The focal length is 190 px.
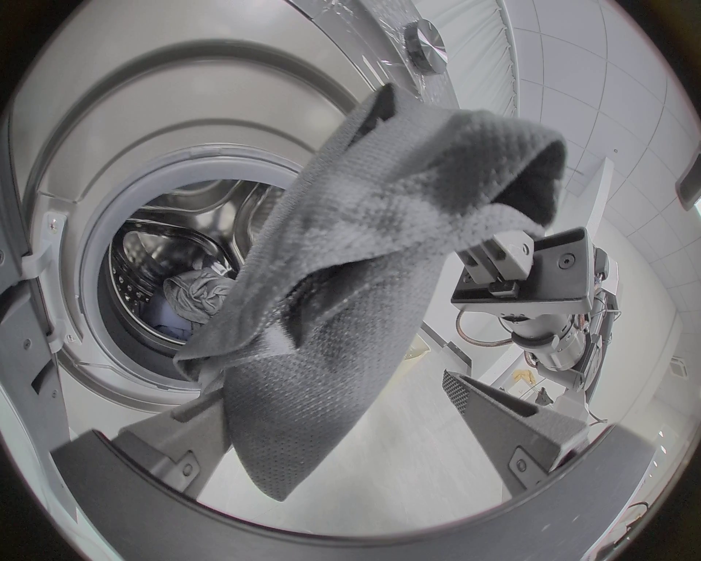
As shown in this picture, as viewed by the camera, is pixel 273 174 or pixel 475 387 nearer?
pixel 475 387

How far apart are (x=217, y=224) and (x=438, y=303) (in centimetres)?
249.0

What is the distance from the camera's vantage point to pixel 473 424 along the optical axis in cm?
6.4

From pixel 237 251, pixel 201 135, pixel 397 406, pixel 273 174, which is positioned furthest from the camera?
pixel 397 406

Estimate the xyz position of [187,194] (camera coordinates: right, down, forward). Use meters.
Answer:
(-0.321, -0.168, 0.282)

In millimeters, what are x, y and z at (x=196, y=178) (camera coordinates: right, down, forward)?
(-104, -69, 97)

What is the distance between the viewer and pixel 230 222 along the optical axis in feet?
1.229

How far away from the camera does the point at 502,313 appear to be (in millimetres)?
114

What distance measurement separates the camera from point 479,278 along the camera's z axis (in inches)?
4.64

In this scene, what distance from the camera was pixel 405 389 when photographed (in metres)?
1.060

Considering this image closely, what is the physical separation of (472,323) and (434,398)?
5.065 feet

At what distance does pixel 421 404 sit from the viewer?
39.16 inches

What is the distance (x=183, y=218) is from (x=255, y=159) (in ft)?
1.114

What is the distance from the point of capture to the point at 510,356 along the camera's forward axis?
51.02 inches

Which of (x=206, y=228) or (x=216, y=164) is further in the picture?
(x=206, y=228)

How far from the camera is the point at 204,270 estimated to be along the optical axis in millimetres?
327

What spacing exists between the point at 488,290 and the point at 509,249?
42mm
